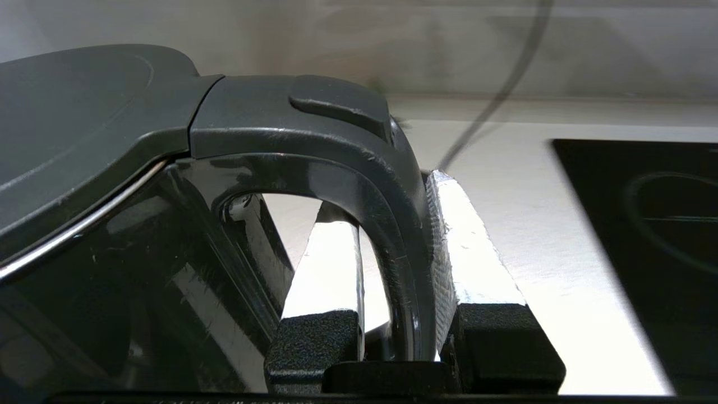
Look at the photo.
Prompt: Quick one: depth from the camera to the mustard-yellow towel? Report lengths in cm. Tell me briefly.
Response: I can't spot any mustard-yellow towel.

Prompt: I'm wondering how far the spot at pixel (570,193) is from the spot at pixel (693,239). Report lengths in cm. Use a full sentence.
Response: Measured point to point, the spot at pixel (693,239) and the spot at pixel (570,193) are 15.3 cm apart.

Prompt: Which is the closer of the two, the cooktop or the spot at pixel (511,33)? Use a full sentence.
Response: Between the cooktop and the spot at pixel (511,33), the one that comes first in depth is the cooktop.

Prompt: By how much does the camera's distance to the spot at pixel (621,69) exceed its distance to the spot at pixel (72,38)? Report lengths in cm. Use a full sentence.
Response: The depth gap between the spot at pixel (72,38) and the farther spot at pixel (621,69) is 15.9 cm.

